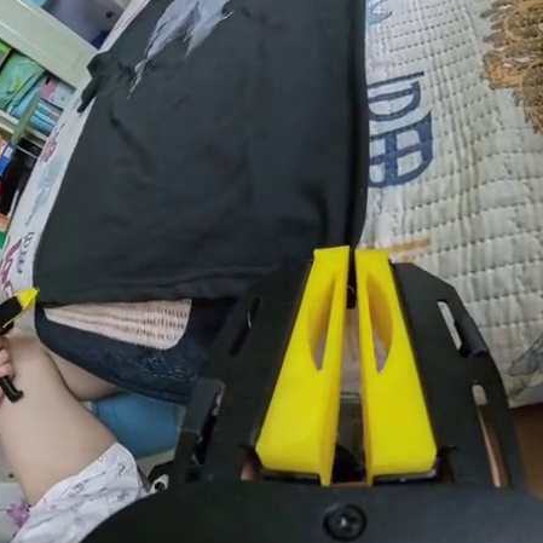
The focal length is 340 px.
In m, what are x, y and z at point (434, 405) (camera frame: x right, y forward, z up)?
(0.033, 0.063, -0.029)

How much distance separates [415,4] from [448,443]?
0.334 meters

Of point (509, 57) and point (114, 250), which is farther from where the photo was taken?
point (114, 250)

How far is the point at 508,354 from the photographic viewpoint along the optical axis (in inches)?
6.05

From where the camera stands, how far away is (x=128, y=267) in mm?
335

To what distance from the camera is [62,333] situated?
1.497ft

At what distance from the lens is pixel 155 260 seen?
1.013 feet

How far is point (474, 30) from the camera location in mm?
185

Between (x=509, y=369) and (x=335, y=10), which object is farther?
(x=335, y=10)

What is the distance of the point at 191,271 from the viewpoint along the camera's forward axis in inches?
10.94

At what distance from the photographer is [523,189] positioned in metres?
0.146

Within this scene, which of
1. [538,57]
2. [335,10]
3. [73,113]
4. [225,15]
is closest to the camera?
[538,57]

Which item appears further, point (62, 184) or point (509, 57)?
point (62, 184)

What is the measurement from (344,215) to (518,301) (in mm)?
117

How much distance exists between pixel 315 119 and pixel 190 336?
19.7 centimetres

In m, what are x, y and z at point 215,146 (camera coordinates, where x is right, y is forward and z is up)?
(-0.053, 0.300, 0.111)

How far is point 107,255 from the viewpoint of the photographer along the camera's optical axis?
36.7 cm

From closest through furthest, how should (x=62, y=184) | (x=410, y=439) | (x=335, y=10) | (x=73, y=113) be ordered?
(x=410, y=439) < (x=335, y=10) < (x=62, y=184) < (x=73, y=113)

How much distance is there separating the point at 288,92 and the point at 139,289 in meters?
0.218

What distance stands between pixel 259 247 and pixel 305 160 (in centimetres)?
7.1

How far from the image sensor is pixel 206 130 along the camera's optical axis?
1.035 ft

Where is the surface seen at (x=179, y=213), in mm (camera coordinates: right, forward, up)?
(-83, 302, 51)

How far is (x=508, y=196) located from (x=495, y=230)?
0.069 ft
